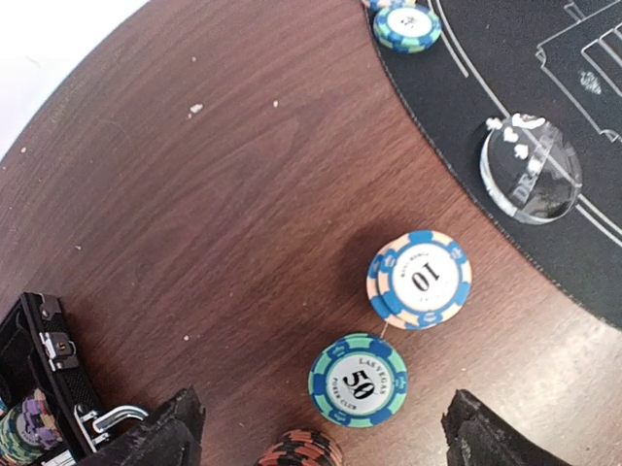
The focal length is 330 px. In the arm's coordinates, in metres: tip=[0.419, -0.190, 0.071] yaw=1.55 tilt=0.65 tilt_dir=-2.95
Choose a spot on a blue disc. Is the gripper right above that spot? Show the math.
Blue disc: at (360, 376)
Spot straight below the gripper: (336, 387)
Error right in the picture ≈ 0.010 m
Error up in the picture ≈ 0.005 m
Picture right, in the arm's axes = (cos(yaw), sin(yaw)) = (cos(1.55), sin(1.55)) = (0.021, 1.000)
Picture up, in the arm's axes = (-sin(yaw), cos(yaw)) = (-1.000, 0.021)
Move = error right × picture right + error up × picture up = 0.010 × (0.021, 1.000) + 0.005 × (-1.000, 0.021) = (-0.005, 0.010) m
Target = tip + move = (0.419, -0.190) + (-0.005, 0.010) = (0.414, -0.180) m
Length of the move = √((-0.005)² + 0.010²) = 0.011 m
Lined up (within 0.02 m)? 0.011 < 0.02, so yes
